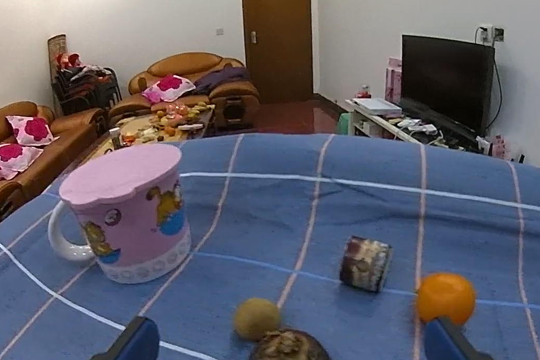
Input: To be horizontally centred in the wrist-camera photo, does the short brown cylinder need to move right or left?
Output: left
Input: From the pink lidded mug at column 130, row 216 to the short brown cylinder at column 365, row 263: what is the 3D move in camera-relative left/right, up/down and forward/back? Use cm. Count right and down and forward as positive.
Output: [15.7, 3.1, 0.4]
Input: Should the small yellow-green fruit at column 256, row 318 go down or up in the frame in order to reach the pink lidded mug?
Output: up
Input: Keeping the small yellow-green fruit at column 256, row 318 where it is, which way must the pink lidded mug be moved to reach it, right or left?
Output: right
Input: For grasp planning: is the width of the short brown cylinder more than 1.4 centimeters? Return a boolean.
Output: True
